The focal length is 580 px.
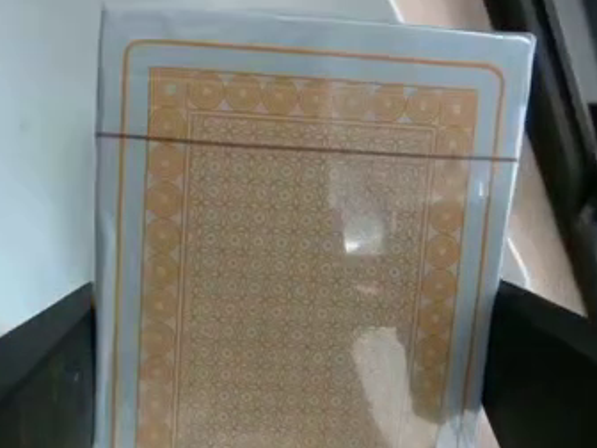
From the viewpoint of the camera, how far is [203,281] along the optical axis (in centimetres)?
9.1

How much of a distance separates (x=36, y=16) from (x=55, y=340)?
151mm

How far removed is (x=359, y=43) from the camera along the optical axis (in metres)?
0.088

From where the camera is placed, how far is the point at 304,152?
9.0 centimetres

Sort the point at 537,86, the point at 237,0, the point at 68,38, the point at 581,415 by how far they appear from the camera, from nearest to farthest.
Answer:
1. the point at 581,415
2. the point at 68,38
3. the point at 237,0
4. the point at 537,86

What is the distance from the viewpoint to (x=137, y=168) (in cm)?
8.6

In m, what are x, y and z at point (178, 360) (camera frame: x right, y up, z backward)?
(-0.019, -0.022, -0.092)

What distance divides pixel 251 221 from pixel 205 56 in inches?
1.03

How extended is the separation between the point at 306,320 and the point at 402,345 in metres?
0.017

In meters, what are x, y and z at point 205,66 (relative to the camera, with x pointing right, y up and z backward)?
(-0.014, 0.024, -0.085)

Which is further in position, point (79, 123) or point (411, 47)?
point (79, 123)

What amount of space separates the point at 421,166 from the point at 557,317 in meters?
0.030

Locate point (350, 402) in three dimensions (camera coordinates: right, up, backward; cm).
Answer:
(0.9, -3.0, -9.8)

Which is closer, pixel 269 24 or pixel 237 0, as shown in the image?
pixel 269 24

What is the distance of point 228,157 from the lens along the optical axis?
0.088 meters

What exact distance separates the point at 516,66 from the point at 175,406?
76 millimetres

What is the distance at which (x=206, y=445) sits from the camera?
0.314 ft

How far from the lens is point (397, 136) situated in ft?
0.299

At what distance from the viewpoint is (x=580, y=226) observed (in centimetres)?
31.2

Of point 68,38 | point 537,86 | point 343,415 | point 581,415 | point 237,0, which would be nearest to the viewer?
point 581,415

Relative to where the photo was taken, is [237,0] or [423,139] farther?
[237,0]

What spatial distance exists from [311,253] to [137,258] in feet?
0.090

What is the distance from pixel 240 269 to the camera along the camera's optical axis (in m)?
0.091
